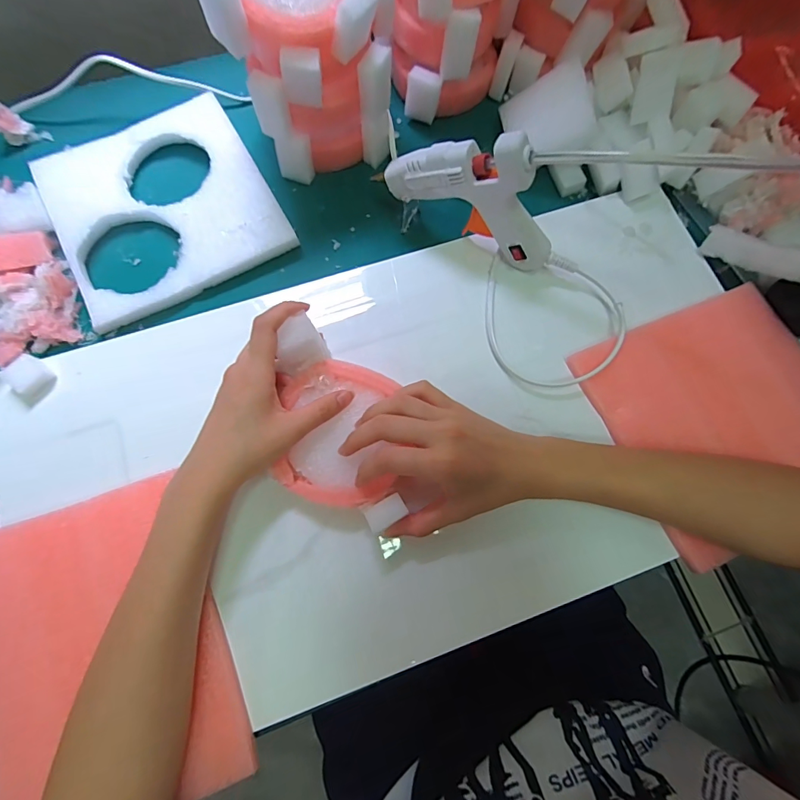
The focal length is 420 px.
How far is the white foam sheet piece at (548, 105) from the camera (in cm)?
37.1
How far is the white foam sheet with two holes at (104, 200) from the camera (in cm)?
36.7
